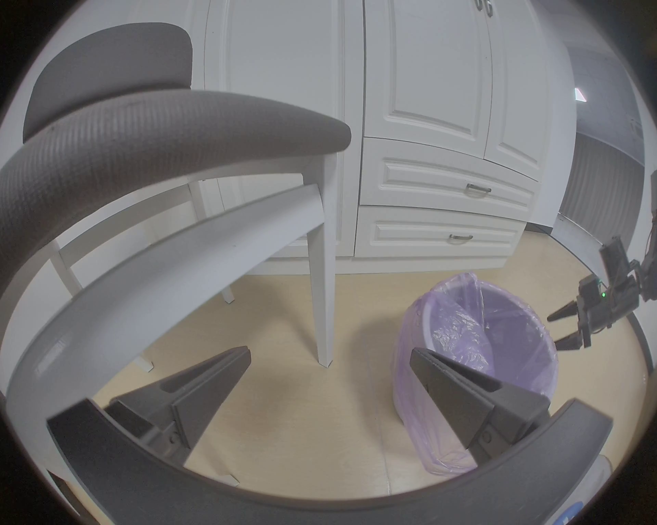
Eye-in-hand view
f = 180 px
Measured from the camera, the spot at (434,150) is 15.3 in away.
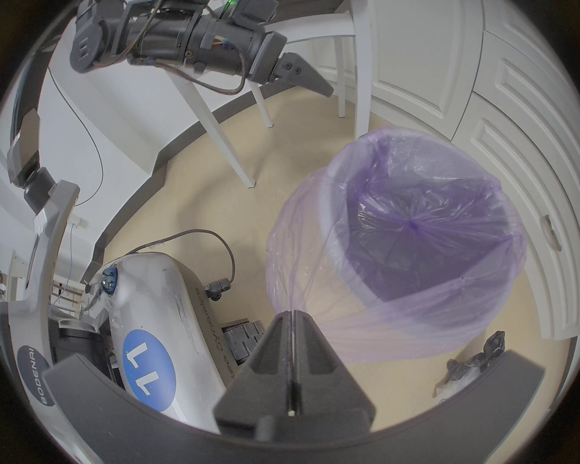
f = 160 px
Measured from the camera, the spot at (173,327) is 4.9 in away.
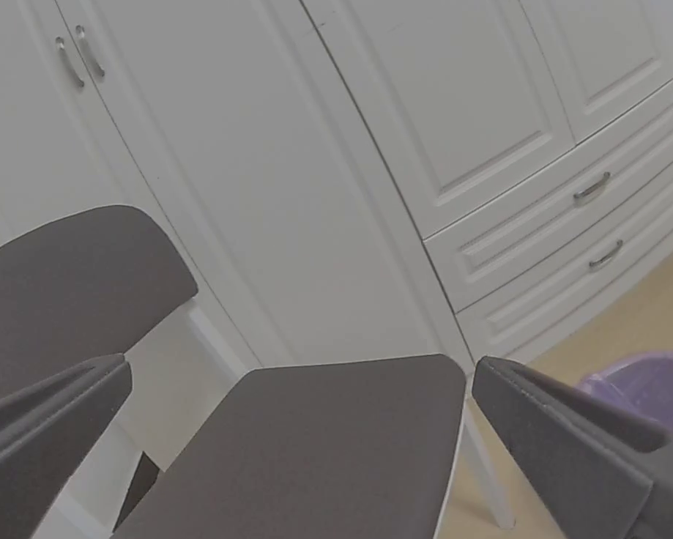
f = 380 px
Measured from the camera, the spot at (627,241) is 32.3 in away.
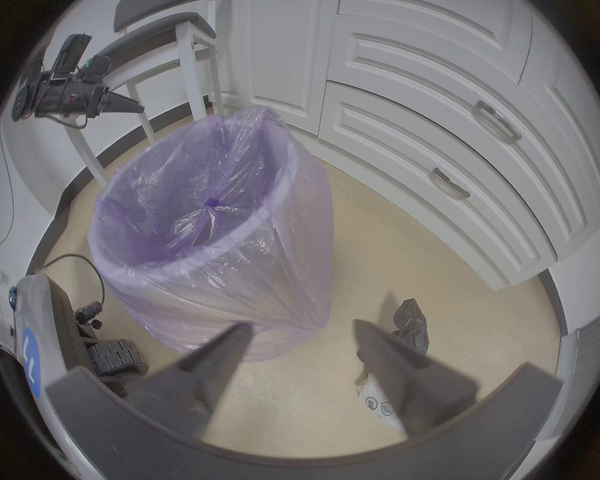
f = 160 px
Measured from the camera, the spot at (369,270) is 13.6 in away.
